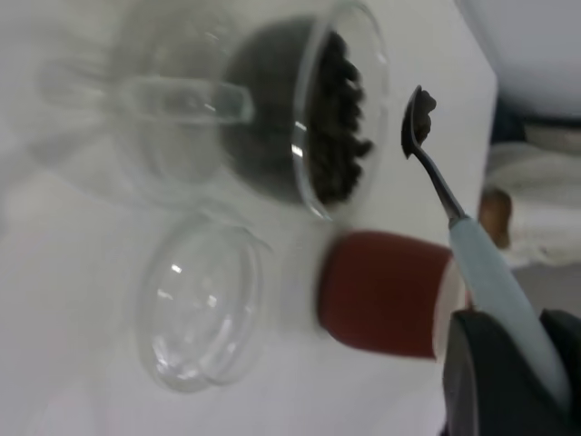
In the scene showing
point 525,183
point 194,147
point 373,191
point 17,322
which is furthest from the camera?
point 525,183

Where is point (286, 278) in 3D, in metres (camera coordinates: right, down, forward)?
(-0.007, 0.035, 0.363)

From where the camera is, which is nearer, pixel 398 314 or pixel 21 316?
pixel 21 316

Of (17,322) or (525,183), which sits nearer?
(17,322)

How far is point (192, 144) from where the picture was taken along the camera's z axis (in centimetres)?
26.0

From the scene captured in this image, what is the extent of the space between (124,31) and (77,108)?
0.038 metres

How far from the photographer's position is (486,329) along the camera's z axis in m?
0.115

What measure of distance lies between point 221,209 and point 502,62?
2.070ft

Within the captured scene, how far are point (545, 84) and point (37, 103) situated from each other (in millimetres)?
812

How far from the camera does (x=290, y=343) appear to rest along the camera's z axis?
383 millimetres

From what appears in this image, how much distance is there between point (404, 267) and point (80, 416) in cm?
22.6

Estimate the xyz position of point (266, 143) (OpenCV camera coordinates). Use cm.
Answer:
(-1.1, -2.9, 19.6)

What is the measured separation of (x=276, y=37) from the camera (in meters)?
0.207

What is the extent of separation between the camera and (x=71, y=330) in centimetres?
21.7

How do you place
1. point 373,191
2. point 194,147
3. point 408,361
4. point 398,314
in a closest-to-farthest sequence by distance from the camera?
point 194,147
point 398,314
point 373,191
point 408,361

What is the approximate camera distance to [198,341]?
0.290 m

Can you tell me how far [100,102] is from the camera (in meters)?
0.213

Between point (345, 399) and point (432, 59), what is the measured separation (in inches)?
13.57

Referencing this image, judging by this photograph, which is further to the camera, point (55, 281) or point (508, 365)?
point (55, 281)

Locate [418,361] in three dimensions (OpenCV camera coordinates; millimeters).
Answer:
(158, 178, 721)

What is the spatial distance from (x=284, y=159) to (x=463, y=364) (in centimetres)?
10.6

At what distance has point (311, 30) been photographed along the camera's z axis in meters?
0.196

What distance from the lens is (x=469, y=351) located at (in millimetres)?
106
